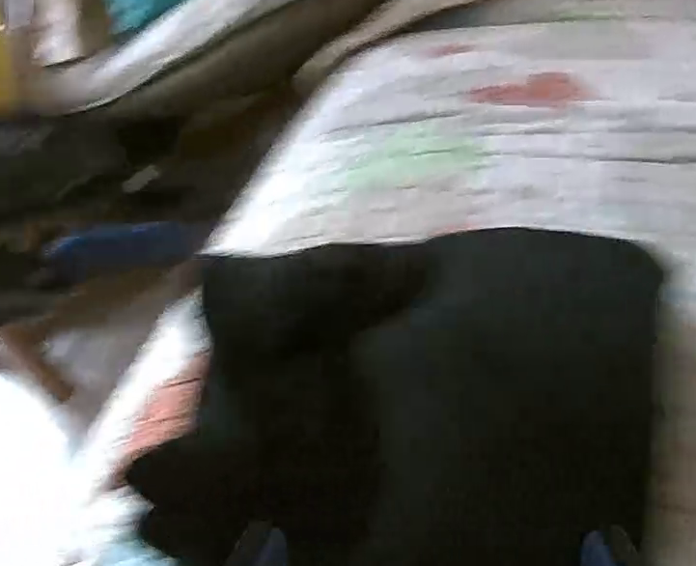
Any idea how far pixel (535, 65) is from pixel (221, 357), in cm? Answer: About 35.3cm.
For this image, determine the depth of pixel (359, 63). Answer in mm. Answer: That's 563mm.
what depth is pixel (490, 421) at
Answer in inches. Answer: That's 6.9in.
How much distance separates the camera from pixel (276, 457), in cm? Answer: Roughly 19.4cm.
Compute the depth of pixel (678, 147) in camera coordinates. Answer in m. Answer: Around 0.320m.
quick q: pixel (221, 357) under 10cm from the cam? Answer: nope
